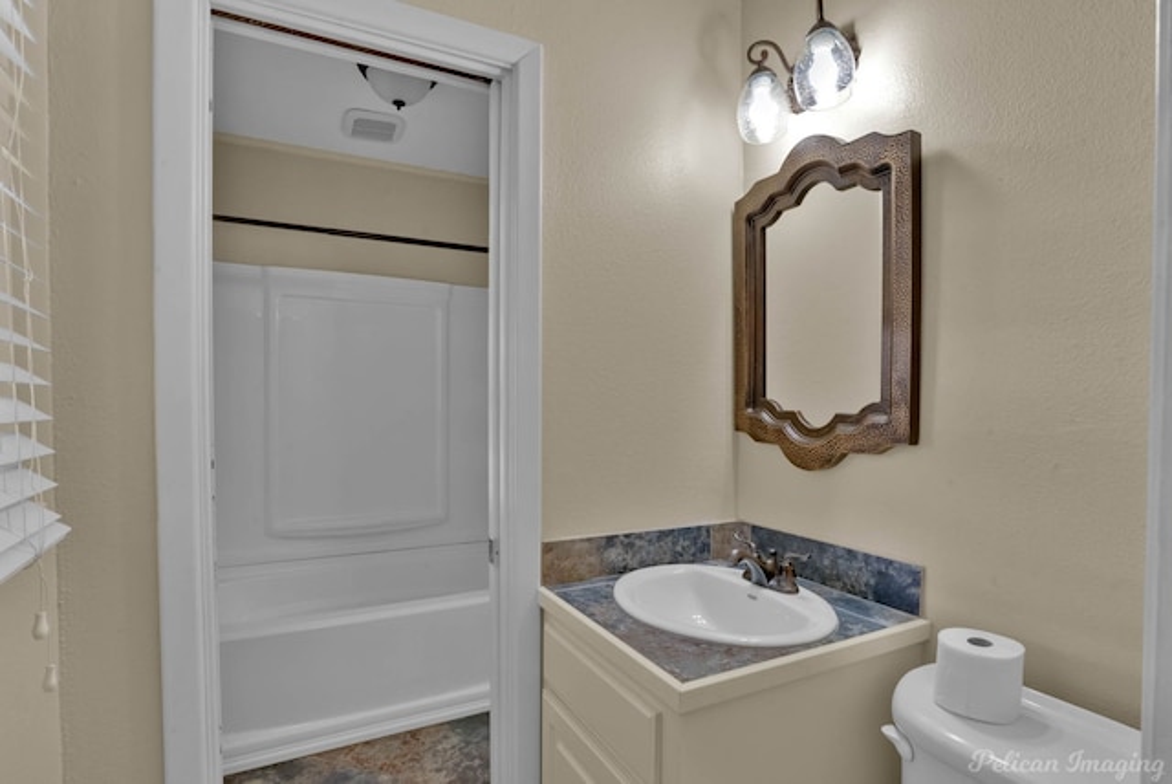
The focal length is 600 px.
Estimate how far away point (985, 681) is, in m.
0.96
